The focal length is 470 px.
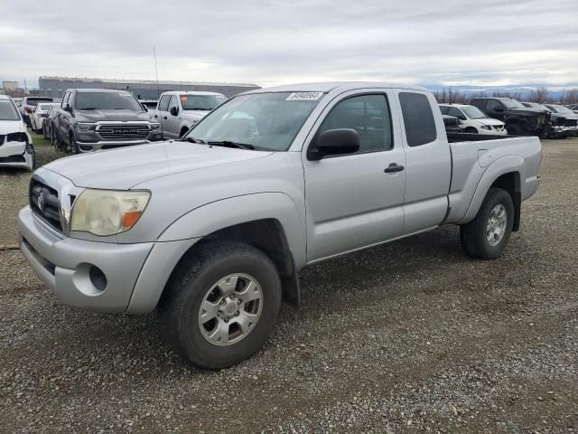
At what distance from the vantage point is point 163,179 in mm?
2770

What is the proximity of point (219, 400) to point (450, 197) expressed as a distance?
9.55ft

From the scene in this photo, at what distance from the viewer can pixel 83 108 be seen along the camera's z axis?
12.0 meters

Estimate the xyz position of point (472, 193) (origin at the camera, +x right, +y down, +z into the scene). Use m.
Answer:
(1.83, -0.24, 4.72)

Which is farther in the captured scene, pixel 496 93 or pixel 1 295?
pixel 496 93

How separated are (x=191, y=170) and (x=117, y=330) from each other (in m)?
1.50

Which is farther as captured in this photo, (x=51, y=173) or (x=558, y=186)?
(x=558, y=186)

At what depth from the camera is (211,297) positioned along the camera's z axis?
3.00 m

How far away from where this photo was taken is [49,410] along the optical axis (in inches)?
106

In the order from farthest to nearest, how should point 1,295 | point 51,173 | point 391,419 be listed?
point 1,295
point 51,173
point 391,419

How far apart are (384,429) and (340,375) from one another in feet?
1.72

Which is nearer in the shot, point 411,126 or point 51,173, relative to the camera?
point 51,173

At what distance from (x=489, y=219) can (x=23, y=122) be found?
9.85 metres

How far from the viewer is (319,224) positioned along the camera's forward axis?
348cm

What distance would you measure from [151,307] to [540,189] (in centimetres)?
931

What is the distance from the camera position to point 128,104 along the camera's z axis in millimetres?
12453

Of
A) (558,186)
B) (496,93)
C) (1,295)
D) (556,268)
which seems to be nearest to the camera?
(1,295)

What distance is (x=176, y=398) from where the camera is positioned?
282cm

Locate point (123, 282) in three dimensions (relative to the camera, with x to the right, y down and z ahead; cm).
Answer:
(-92, 36, 263)

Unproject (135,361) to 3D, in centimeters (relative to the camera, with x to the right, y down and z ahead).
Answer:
(-103, 97, 319)

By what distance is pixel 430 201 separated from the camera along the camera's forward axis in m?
4.34

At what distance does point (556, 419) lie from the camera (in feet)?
8.77

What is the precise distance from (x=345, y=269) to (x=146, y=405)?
2.63m
